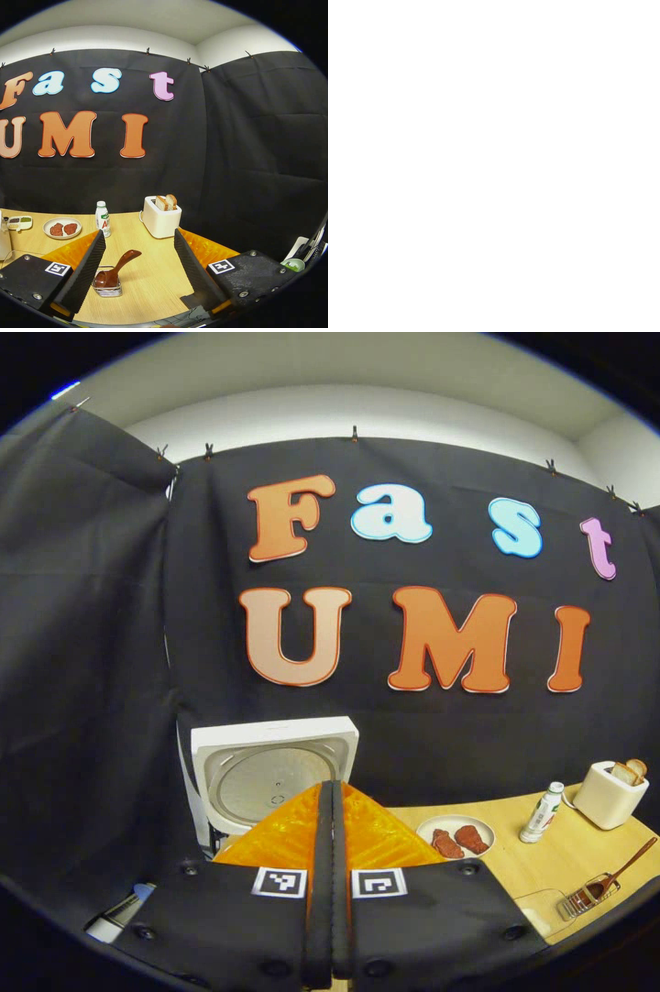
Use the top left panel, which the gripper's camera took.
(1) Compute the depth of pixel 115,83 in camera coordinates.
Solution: 78.4 centimeters.
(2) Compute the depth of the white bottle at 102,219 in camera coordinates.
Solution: 53.3 centimeters.
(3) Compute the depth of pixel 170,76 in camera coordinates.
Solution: 93.9 centimeters.
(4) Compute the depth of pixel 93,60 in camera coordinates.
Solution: 68.9 centimeters.
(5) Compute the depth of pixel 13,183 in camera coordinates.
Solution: 57.1 centimeters.
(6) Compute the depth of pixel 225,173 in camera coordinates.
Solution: 94.3 centimeters.
